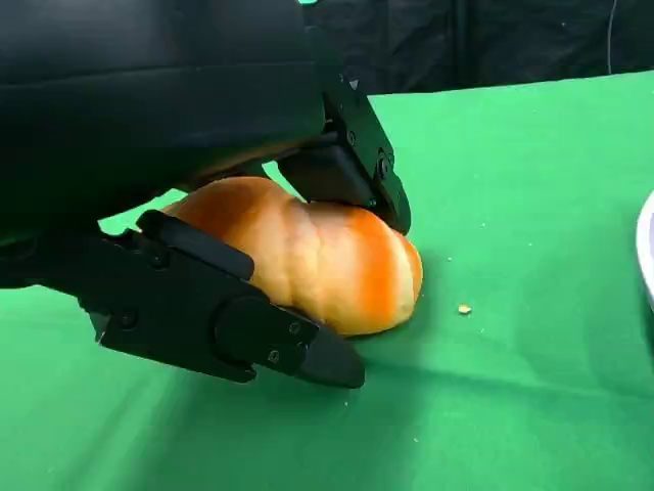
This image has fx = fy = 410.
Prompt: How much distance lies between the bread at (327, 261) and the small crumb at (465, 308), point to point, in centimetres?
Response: 5.8 cm

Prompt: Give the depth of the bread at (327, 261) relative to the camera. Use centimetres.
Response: 12.0 cm

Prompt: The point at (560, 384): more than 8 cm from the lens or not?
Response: yep

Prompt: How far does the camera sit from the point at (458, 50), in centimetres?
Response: 76.0 cm

